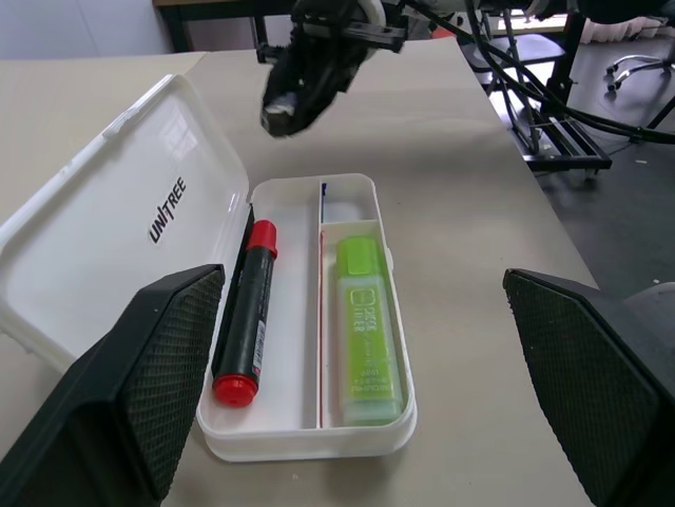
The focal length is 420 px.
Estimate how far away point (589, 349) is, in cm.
6.9
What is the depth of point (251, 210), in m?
0.260
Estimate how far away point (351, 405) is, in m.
0.161
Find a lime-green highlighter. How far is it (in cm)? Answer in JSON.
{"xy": [371, 400], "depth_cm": 16.0}
